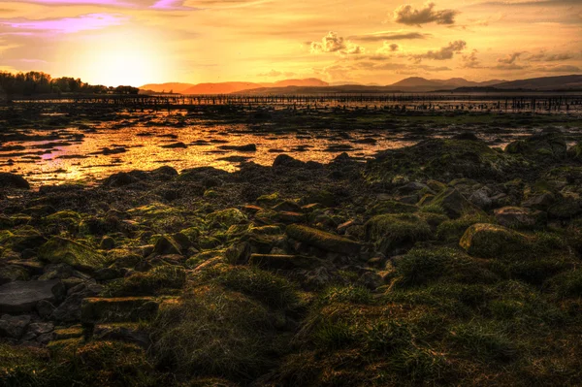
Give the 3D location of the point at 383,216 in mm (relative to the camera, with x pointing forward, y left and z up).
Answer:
(8852, -1965, -494)

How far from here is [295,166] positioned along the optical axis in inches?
728

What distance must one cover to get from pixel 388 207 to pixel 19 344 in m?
7.62

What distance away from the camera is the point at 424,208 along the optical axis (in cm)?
972

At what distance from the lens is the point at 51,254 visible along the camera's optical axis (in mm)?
7461

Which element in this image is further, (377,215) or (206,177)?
(206,177)

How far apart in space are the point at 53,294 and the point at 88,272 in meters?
0.94

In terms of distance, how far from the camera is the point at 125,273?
7.21 meters

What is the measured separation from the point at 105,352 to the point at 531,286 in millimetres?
5648

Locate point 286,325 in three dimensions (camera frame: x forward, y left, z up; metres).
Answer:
(5.61, 0.06, -1.77)

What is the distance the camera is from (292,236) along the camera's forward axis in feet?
26.4

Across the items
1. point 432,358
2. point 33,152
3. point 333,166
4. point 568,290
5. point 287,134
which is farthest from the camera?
point 287,134

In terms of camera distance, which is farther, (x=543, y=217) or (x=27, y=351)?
(x=543, y=217)

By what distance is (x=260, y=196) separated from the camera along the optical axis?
12.7 m

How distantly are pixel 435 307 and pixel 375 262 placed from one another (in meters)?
2.39

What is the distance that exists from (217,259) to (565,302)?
5418 mm

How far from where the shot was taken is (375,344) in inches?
176

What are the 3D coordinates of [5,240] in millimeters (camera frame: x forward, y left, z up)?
(8422, 5766, -940)

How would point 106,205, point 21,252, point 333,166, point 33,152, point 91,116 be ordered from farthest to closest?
point 91,116 > point 33,152 > point 333,166 > point 106,205 > point 21,252

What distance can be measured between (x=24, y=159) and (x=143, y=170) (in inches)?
326

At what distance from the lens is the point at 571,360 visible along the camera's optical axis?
13.4 ft

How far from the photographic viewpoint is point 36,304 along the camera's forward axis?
19.7ft

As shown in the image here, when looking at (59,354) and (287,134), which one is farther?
(287,134)
